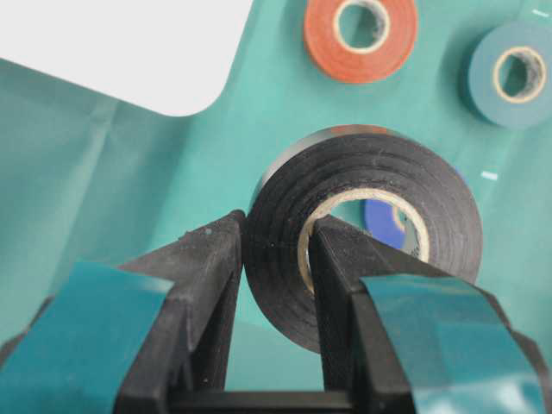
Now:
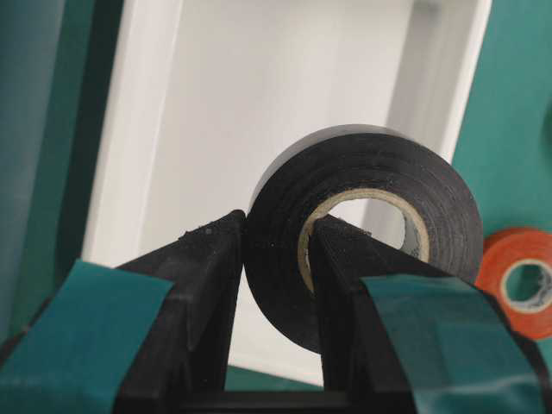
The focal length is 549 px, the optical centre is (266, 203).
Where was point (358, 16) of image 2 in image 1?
out of view
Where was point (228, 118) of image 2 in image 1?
out of view
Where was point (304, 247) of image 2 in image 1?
moved
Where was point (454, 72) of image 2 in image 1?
out of view
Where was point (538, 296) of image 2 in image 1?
[371, 46]
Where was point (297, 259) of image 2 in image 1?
moved
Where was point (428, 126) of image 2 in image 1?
out of view
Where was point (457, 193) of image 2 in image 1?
moved
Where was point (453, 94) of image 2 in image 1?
out of view
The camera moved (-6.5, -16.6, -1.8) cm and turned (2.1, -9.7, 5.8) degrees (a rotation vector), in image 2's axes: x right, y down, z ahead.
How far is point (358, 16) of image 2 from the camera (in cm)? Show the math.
In image 1: out of view, so can't triangulate
Estimated depth ≈ 37.1 cm
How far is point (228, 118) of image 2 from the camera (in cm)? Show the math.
In image 1: out of view, so can't triangulate
Estimated depth ≈ 38.6 cm
